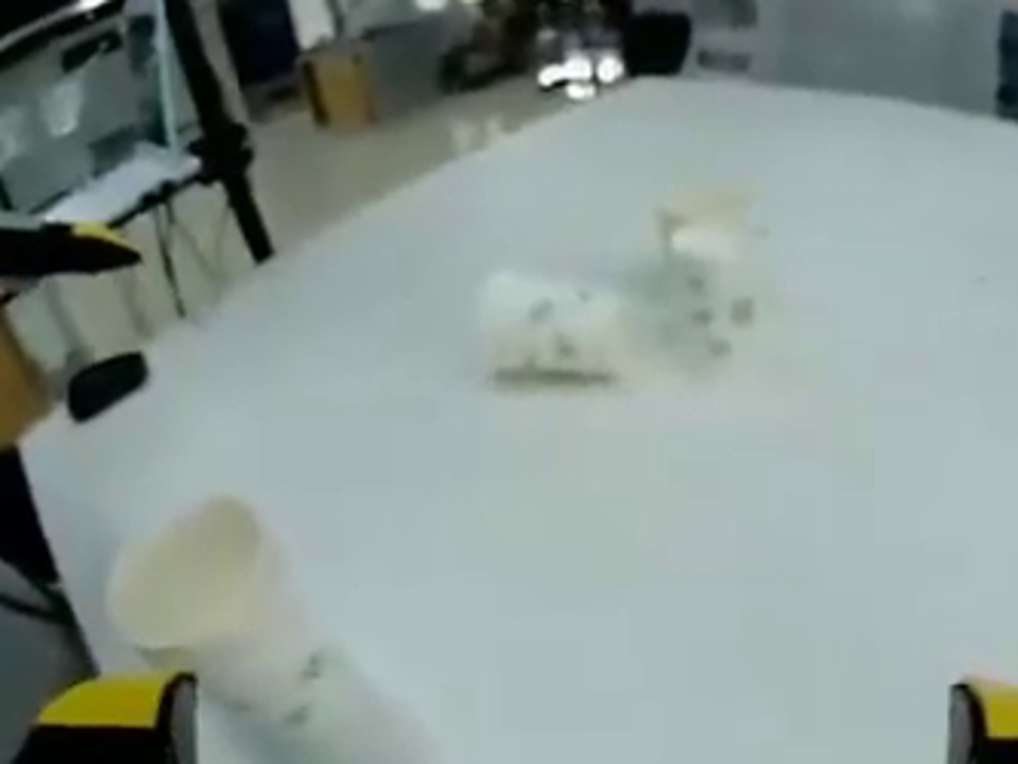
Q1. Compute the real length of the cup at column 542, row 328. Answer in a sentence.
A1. Lengthwise, the cup at column 542, row 328 comes in at around 9.2 cm.

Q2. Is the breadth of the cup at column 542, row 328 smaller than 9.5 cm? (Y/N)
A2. Y

